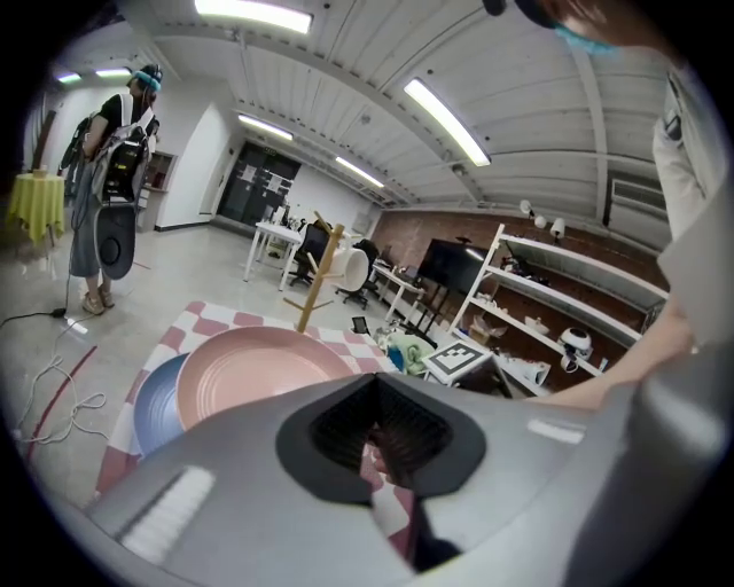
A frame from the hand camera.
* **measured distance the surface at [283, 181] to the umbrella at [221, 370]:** not in the image
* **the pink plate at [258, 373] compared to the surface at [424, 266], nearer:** the pink plate at [258, 373]
